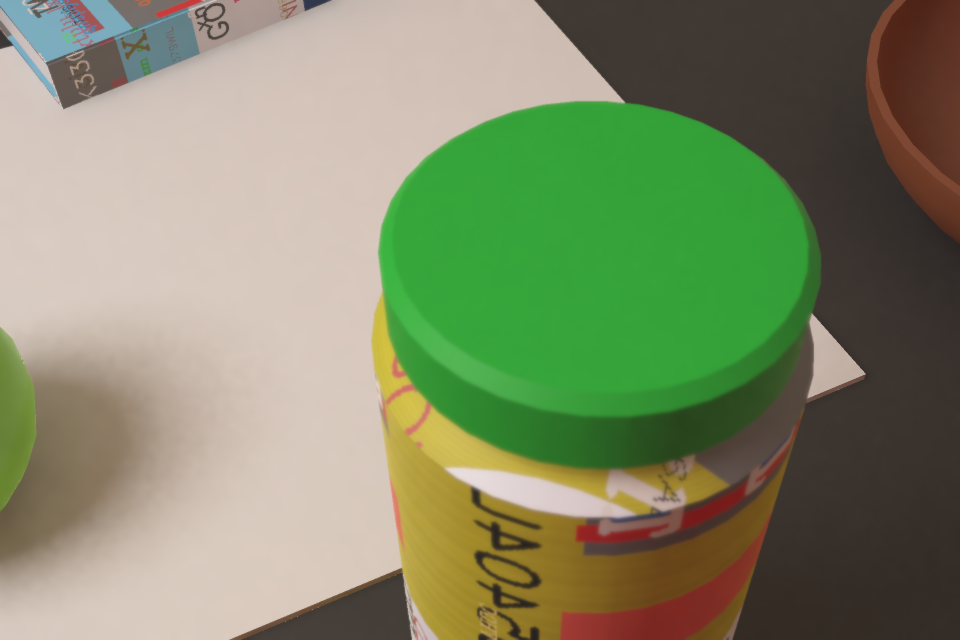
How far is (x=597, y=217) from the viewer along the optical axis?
156 millimetres

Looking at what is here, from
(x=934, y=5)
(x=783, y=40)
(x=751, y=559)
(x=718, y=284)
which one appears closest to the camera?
(x=718, y=284)

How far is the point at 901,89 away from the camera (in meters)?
0.38

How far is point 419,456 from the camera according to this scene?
158mm

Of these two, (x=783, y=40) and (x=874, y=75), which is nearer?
(x=874, y=75)

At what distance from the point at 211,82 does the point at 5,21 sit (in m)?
0.09

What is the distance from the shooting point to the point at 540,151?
165 mm

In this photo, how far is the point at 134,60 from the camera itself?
42.2 cm

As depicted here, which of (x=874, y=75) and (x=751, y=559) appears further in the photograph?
(x=874, y=75)

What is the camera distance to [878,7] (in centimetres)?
45.2

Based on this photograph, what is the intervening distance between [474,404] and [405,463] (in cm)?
2.6

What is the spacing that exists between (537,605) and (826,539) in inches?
6.02

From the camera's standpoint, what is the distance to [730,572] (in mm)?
175

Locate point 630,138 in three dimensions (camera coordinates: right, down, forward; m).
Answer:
(0.022, -0.026, 0.167)

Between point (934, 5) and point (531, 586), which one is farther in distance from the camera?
point (934, 5)

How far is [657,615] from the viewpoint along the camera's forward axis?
0.563ft

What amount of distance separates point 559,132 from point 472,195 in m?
0.02

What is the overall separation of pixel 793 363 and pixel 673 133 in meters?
0.04

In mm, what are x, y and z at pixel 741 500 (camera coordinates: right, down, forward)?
(35, 24, 157)

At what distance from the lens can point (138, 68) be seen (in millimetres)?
425

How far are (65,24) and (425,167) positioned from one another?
303mm

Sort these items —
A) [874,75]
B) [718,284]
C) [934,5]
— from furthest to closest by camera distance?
[934,5], [874,75], [718,284]

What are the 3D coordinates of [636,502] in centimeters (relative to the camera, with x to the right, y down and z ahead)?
(2.0, 2.3, 14.8)
